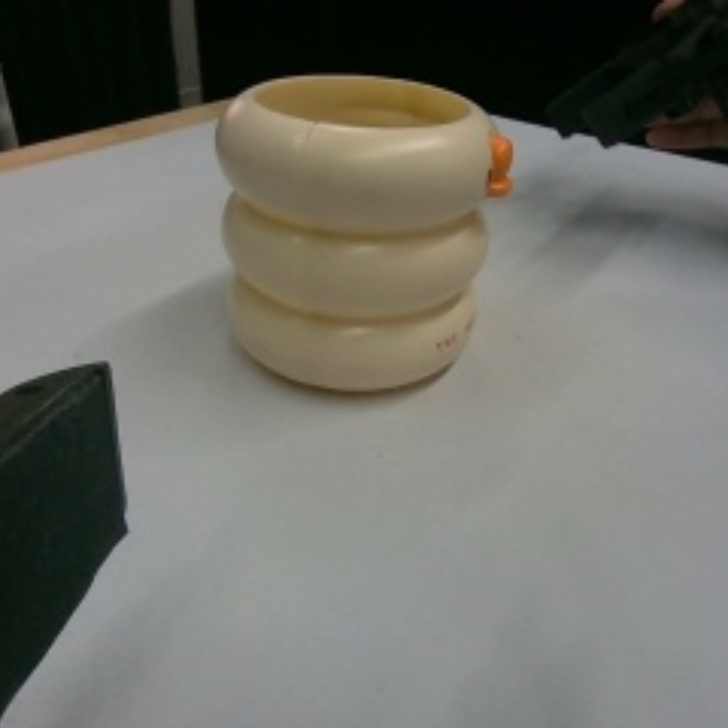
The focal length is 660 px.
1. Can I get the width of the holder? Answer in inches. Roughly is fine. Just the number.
4
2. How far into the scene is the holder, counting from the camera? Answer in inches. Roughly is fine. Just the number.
8
